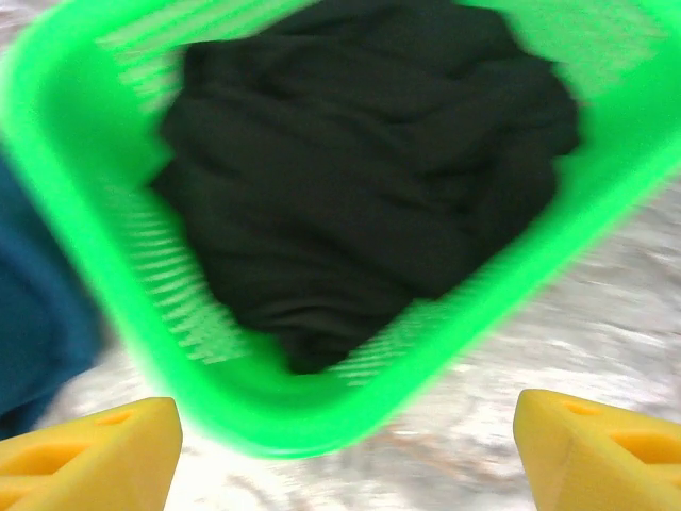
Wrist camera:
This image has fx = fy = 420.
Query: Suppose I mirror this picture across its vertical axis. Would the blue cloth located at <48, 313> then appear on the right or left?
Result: right
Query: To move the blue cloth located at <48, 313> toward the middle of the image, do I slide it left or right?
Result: right
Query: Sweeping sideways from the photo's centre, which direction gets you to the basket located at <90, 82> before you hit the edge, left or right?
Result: left
